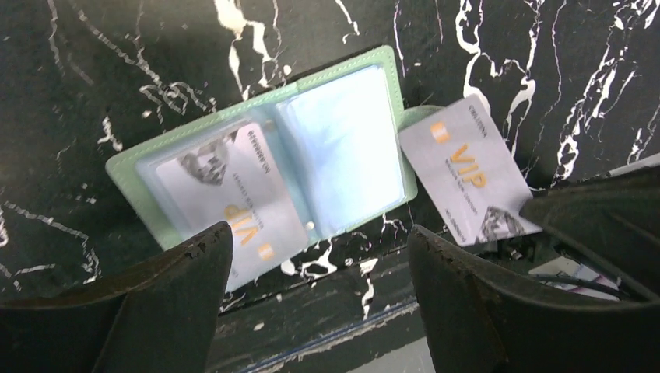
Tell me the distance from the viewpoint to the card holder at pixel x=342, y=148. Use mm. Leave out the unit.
194
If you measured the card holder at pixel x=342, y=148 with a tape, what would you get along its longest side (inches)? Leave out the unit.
6.0
